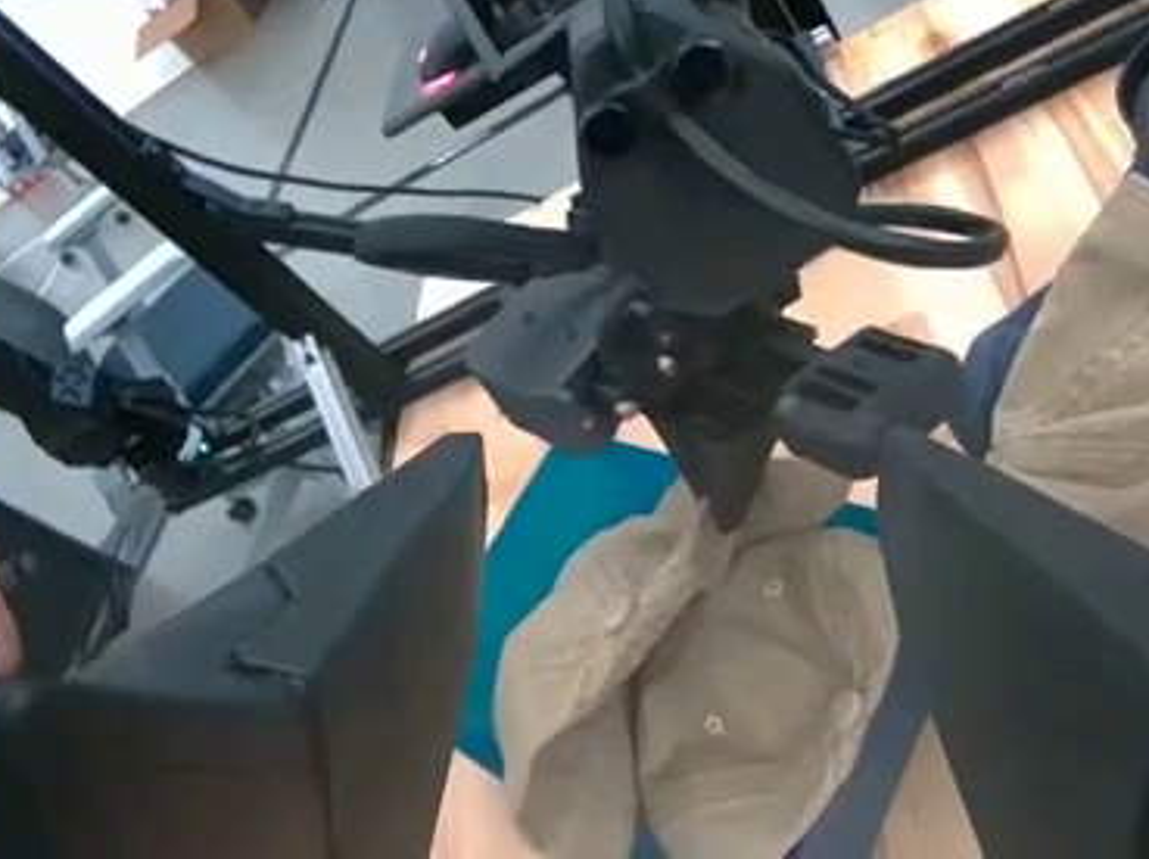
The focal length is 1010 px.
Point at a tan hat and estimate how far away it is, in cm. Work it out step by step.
Pixel: (699, 661)
Edges: (502, 659), (892, 659)
Span in the image = 892 - 502 = 390 px
Physical span ~ 15.7 cm
Depth = focal length * physical span / span in the image = 1010 * 15.7 / 390 = 40.7 cm
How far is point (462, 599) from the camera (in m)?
0.091
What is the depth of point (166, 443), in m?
0.918
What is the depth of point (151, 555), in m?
2.697
